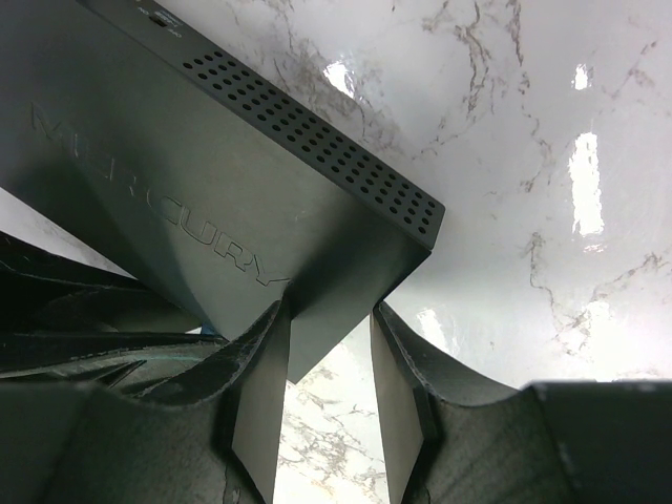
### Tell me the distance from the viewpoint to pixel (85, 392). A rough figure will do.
Pixel (85, 392) lies at roughly 0.03m from the camera.

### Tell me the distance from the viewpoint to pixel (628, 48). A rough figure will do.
Pixel (628, 48) lies at roughly 0.09m from the camera.

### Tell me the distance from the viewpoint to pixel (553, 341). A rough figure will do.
Pixel (553, 341) lies at roughly 0.15m from the camera.

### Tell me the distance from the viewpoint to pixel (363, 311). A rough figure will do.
Pixel (363, 311) lies at roughly 0.14m from the camera.

